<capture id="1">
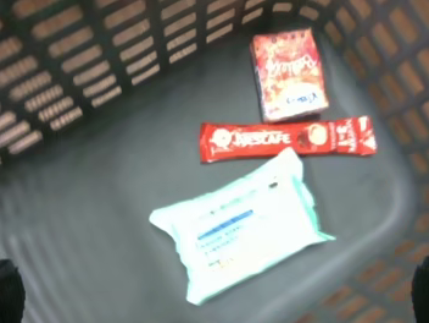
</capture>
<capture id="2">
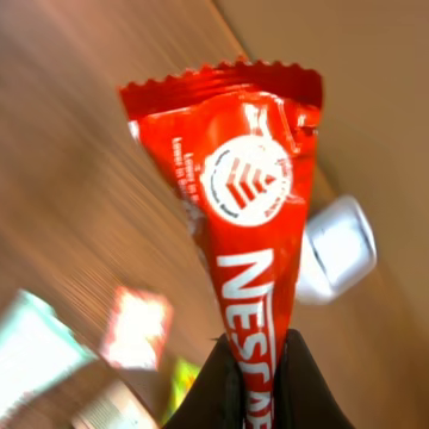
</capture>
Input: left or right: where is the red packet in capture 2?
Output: Left.
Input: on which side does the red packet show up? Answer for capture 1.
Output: Right.
